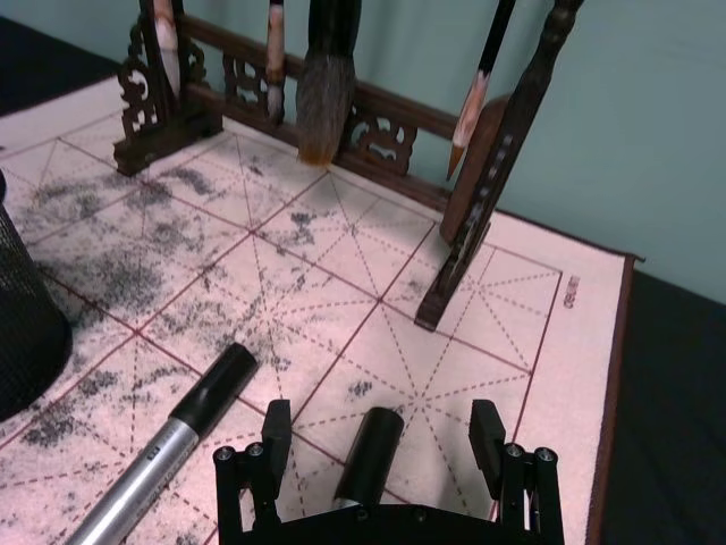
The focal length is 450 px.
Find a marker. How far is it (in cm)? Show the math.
Pixel: (197, 413)
Edges: (150, 441), (181, 466)
Span in the image = √((181 − 150)² + (466 − 441)²) = 40 px
Physical span ≈ 1.7 cm
Distance from the camera = focal length × physical span / span in the image = 450 × 1.7 / 40 = 19.1 cm
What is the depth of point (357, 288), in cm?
28.4
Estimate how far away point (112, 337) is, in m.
0.237
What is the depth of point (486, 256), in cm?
32.5
